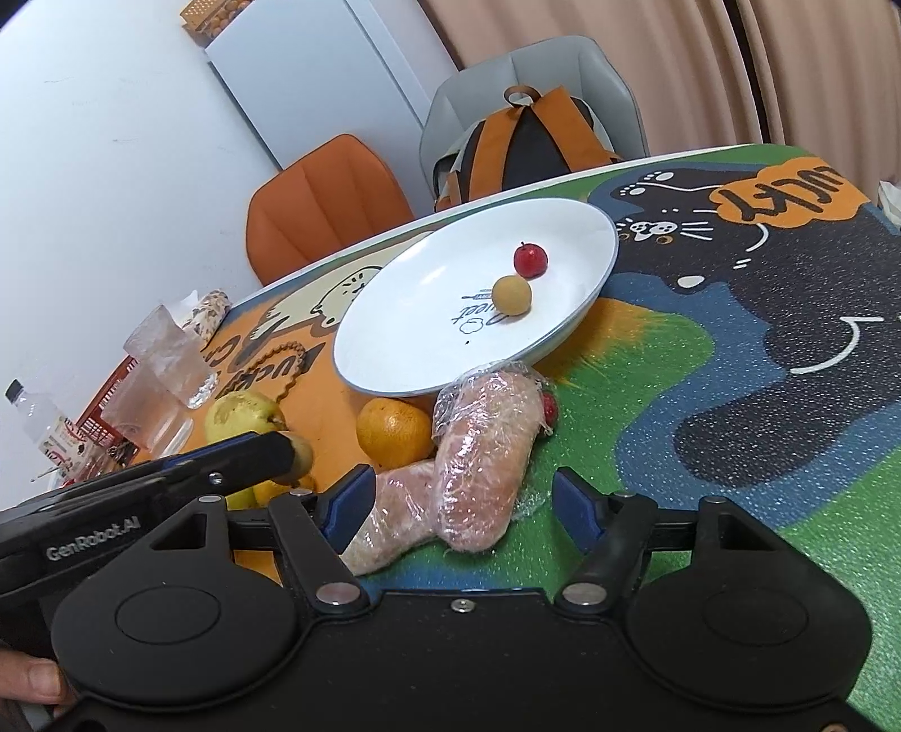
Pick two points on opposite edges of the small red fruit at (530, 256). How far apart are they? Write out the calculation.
Physical size ≈ 2.5 cm
Opposite edges: (530, 243), (530, 278)
Size in the image = 278 - 243 = 35 px
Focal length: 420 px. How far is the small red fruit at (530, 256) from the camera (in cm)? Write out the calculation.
Distance = focal length × physical size / size in the image = 420 × 2.5 / 35 = 30.0 cm
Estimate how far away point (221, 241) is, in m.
0.99
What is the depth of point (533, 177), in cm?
64.3
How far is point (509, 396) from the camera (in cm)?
17.7
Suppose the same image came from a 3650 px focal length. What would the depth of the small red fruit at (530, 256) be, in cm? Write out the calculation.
Distance = focal length × physical size / size in the image = 3650 × 2.5 / 35 = 260.7 cm
